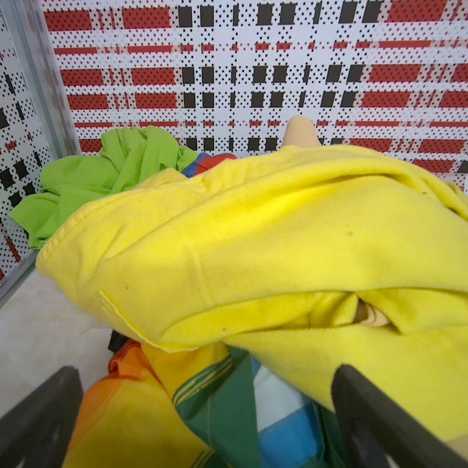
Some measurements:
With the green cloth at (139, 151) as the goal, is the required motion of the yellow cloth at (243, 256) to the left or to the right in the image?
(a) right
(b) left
b
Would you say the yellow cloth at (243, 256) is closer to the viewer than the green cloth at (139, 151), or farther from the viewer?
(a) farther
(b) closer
b
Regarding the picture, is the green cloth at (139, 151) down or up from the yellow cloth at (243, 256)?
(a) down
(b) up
b
